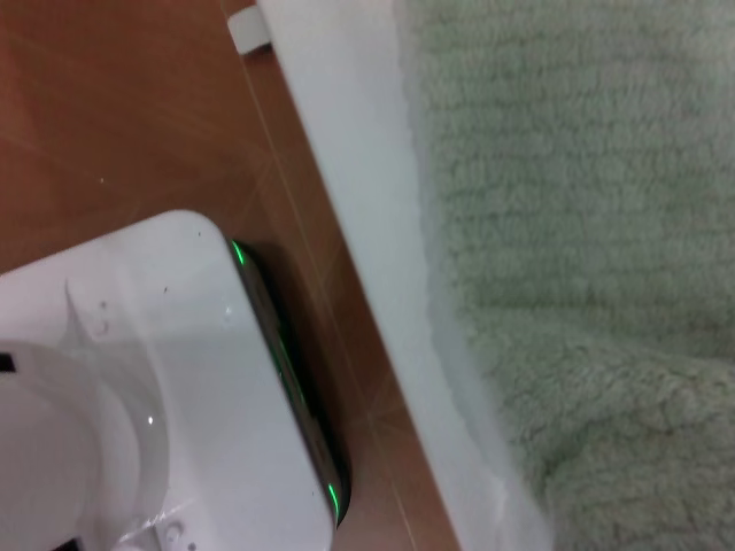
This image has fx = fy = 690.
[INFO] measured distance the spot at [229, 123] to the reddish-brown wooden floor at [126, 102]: 3.2 centimeters
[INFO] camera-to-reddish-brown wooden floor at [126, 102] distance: 21.8 centimeters
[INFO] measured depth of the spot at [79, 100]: 21.7 centimeters
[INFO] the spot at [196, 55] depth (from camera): 22.0 centimeters
